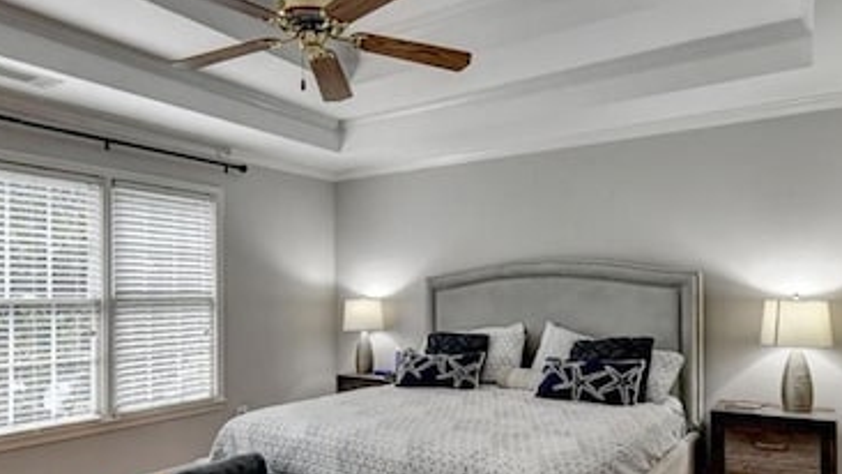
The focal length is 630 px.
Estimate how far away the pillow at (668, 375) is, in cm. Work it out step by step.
Edges: (670, 350), (659, 403)
Physical size ≈ 33.8 cm
Size in the image = √((670 - 659)² + (403 - 350)²) = 54 px
Distance from the camera = focal length · physical size / size in the image = 630 · 33.8 / 54 = 394.3 cm
